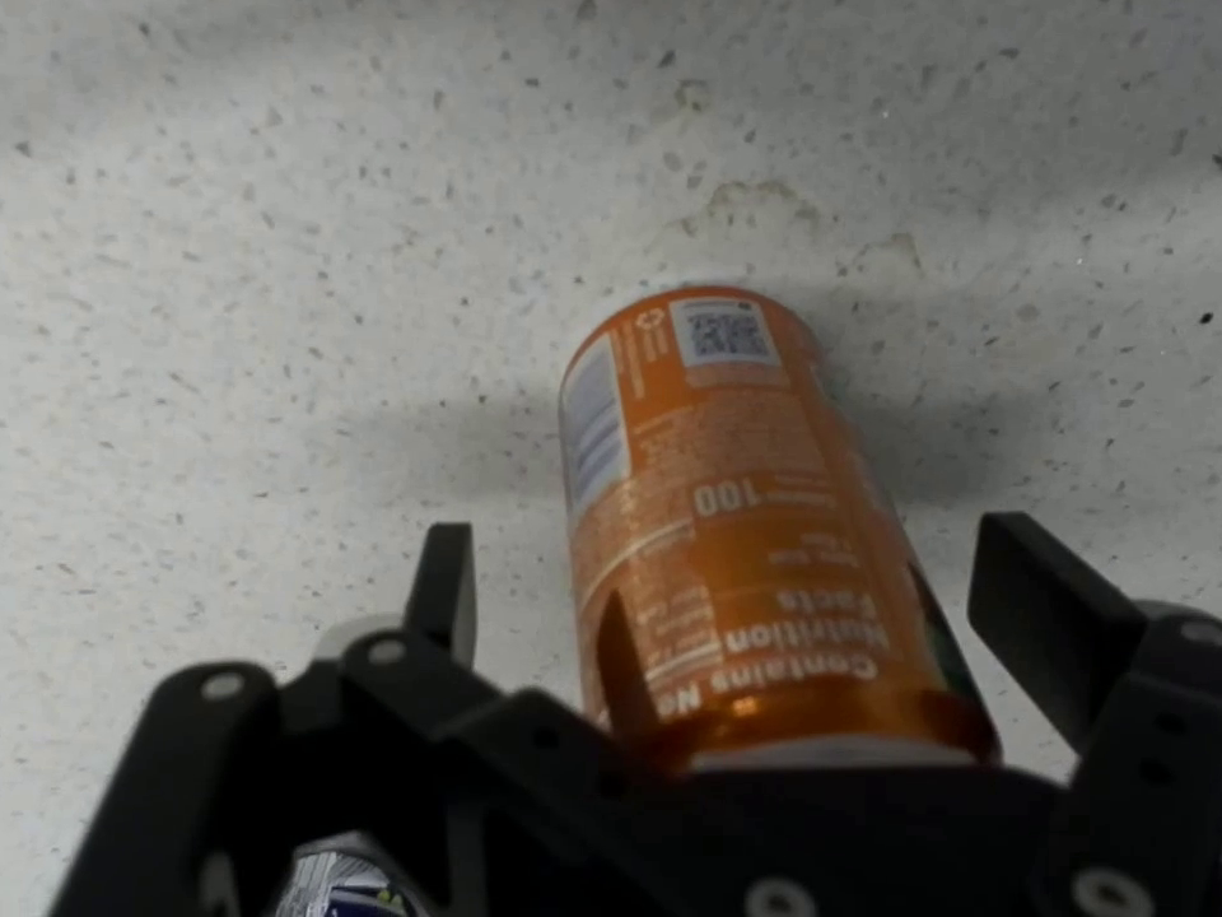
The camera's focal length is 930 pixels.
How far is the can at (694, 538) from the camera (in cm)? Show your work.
Real size ≈ 5.3 cm
Edge pixels: (569, 549), (897, 521)
Apparent size = √((897 - 569)² + (549 - 521)²) = 329 px
Distance from the camera = focal length × real size / apparent size = 930 × 5.3 / 329 = 15.0 cm
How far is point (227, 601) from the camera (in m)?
0.233
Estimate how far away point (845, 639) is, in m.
0.121
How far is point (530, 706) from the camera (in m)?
0.097
